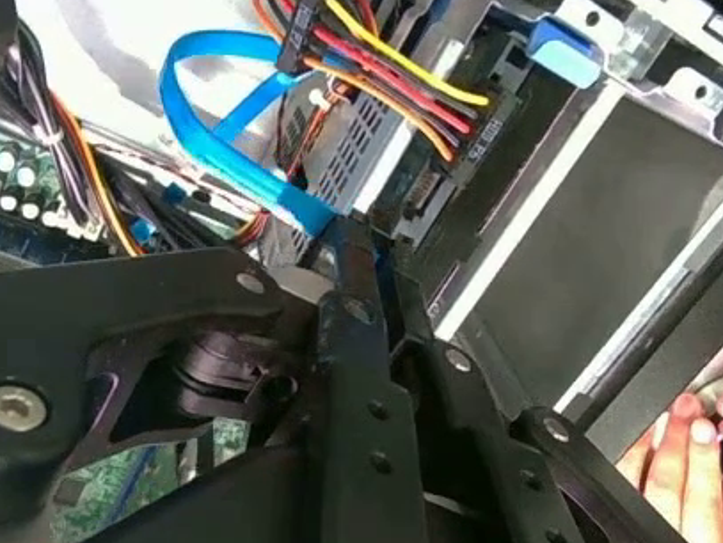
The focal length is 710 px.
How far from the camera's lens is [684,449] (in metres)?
0.440

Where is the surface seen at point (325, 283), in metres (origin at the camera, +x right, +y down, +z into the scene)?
(-0.007, 0.002, 0.134)

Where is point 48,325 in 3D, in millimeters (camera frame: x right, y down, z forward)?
(-37, 6, 82)

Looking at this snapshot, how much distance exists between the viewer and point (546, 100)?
17.8 centimetres

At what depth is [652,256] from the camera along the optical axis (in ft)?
0.731

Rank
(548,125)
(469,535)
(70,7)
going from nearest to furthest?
(469,535) < (548,125) < (70,7)

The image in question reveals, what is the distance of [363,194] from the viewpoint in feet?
0.613

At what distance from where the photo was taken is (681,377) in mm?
200

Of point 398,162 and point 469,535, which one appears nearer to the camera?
point 469,535

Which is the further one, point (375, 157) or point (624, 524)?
point (375, 157)

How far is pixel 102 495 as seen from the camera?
38.7 centimetres

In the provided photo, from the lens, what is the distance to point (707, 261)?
19.0 centimetres

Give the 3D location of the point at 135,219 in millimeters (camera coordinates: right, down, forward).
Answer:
(-89, -21, 273)

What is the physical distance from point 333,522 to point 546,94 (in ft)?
0.445

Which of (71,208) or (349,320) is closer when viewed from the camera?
(349,320)

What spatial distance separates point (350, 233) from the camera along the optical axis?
6.13 inches

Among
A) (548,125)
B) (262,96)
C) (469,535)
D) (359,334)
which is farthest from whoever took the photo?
(262,96)

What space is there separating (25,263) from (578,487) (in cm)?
25.1

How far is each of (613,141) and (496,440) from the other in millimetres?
192

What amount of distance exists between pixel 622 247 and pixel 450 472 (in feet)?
0.510

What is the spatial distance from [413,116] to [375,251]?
3.5cm

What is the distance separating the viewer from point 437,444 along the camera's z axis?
112mm

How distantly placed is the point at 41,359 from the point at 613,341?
0.162 m
